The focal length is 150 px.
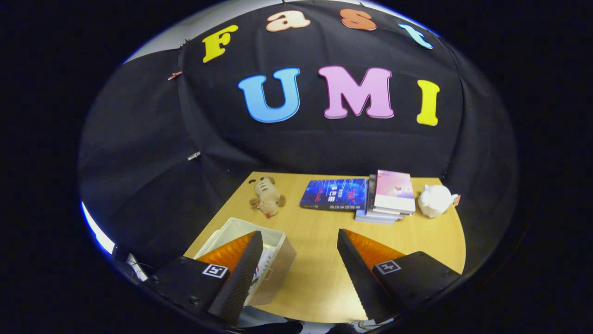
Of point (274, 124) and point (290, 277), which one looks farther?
point (274, 124)

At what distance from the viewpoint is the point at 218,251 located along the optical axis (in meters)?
0.10

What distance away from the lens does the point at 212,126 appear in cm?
86.7

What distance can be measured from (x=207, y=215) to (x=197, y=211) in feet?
0.32

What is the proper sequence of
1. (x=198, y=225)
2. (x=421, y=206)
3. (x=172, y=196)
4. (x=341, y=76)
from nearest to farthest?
1. (x=421, y=206)
2. (x=341, y=76)
3. (x=172, y=196)
4. (x=198, y=225)

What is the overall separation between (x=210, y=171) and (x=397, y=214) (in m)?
1.20

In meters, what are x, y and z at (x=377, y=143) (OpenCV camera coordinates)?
(0.409, -0.178, 0.719)

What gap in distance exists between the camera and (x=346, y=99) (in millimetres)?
620

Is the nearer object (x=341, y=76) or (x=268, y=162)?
(x=341, y=76)

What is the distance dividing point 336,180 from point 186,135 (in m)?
1.06

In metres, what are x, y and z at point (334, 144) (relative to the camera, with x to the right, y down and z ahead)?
(0.179, -0.173, 0.779)

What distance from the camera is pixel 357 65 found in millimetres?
499

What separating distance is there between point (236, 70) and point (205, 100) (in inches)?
12.53

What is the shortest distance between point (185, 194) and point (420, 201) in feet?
4.42

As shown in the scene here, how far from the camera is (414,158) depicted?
0.71 m

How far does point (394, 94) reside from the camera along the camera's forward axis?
0.54 m

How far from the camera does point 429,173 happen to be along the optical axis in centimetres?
73.2

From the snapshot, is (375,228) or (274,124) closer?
(375,228)

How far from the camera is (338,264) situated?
392mm

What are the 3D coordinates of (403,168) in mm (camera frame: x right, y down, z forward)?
(618, -33, 760)

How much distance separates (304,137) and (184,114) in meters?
0.88

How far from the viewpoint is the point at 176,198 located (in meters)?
0.77

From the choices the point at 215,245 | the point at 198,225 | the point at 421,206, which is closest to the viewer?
the point at 215,245
